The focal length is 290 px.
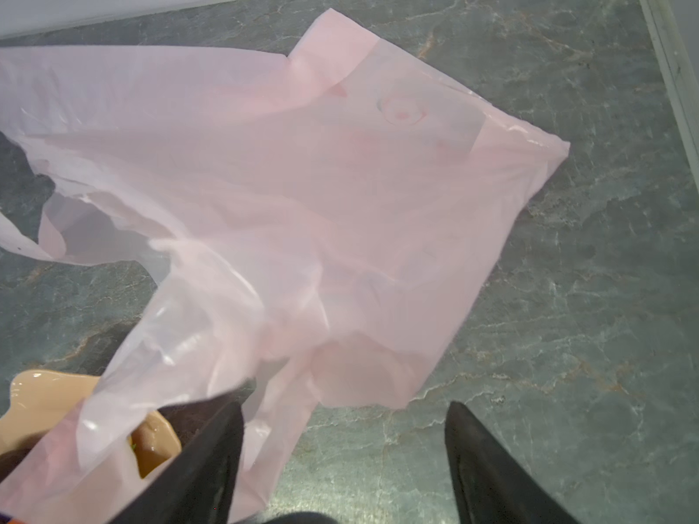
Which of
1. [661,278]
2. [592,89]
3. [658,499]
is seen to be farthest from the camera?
[592,89]

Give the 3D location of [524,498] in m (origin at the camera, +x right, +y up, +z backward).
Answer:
(0.036, -0.045, -0.063)

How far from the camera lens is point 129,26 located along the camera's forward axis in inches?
16.08

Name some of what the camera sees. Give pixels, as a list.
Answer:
- bag [305,181]

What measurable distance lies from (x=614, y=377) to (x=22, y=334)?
58.0 centimetres

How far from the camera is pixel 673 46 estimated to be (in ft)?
0.995

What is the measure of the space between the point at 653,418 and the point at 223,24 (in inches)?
23.49

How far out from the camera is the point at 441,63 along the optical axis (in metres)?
0.330

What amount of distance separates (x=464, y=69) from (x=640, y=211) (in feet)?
0.697

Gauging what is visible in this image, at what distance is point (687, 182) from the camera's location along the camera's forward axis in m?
0.272

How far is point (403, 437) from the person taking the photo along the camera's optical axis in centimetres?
25.0

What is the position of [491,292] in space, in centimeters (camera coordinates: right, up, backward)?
(12.8, -2.5, -26.9)

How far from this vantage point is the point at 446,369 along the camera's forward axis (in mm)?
259

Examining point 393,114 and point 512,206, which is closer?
point 512,206

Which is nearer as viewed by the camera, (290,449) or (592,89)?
(290,449)

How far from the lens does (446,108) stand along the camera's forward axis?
0.307 m

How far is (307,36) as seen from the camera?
1.150 feet

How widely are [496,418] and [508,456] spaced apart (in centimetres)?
20.5
